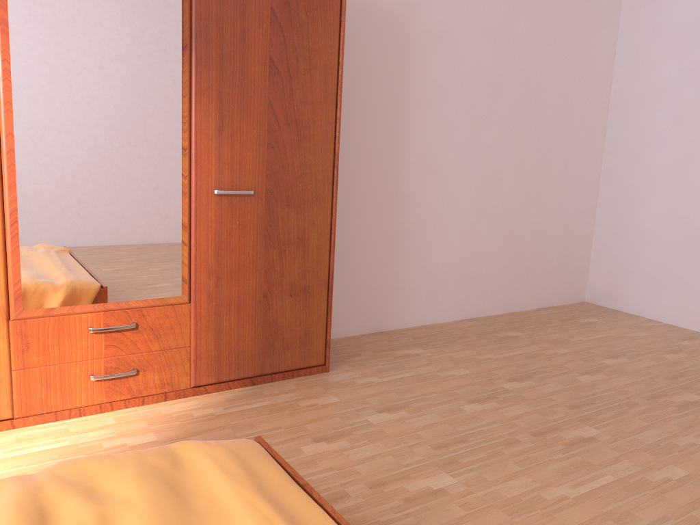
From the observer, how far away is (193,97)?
245 centimetres

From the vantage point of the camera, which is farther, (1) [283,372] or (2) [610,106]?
(2) [610,106]

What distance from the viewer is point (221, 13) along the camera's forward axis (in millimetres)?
2451

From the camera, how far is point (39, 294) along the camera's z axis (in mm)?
2266

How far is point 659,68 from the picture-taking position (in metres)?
4.30

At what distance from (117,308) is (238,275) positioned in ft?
1.74

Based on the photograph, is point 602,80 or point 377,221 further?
point 602,80

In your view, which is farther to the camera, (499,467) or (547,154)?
(547,154)

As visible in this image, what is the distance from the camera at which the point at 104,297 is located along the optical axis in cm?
240

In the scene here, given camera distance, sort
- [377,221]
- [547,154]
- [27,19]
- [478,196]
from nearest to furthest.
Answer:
[27,19] → [377,221] → [478,196] → [547,154]

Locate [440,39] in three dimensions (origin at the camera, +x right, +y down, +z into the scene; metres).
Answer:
(0.55, -1.34, 3.65)

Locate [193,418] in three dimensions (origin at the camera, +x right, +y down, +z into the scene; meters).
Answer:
(-0.64, 0.64, 2.48)

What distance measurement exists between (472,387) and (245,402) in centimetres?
110

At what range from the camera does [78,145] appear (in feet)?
7.37

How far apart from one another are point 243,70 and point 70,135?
742 millimetres

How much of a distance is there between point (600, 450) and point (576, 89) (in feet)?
9.55

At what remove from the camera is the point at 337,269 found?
354 cm

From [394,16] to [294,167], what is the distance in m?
1.29

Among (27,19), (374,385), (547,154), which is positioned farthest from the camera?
(547,154)

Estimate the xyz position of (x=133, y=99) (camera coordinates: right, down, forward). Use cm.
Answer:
(-83, -62, 232)

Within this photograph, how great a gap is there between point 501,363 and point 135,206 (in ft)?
6.79

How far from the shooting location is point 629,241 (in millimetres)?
4564

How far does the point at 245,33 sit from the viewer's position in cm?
252
